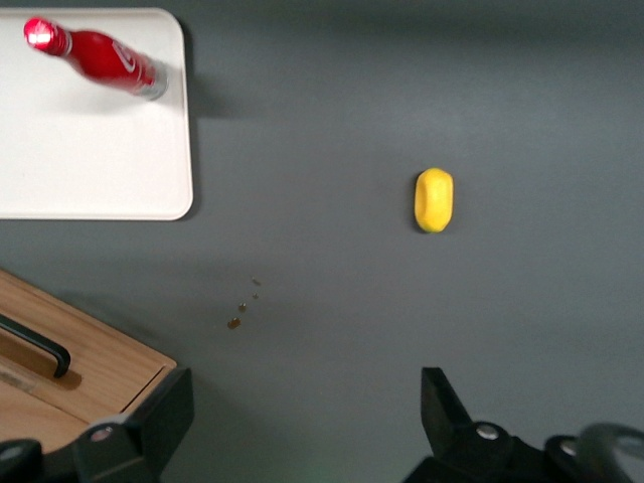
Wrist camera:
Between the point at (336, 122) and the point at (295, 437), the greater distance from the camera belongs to the point at (295, 437).
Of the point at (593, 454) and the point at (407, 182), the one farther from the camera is the point at (407, 182).
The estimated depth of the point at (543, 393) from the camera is 58 centimeters.
